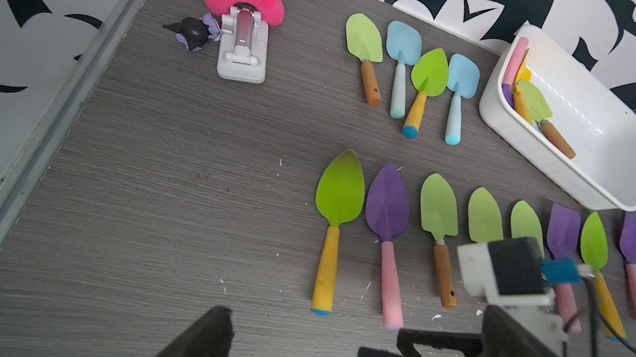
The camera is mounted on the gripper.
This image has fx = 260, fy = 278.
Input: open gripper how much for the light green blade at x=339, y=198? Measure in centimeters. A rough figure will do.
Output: Somewhere near 7 centimeters.
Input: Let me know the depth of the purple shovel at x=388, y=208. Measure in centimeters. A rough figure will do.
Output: I'd estimate 39 centimeters.
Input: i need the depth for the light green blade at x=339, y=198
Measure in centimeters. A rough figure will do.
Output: I'd say 38 centimeters.
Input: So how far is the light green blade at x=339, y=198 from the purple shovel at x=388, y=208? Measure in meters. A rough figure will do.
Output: roughly 0.08 meters
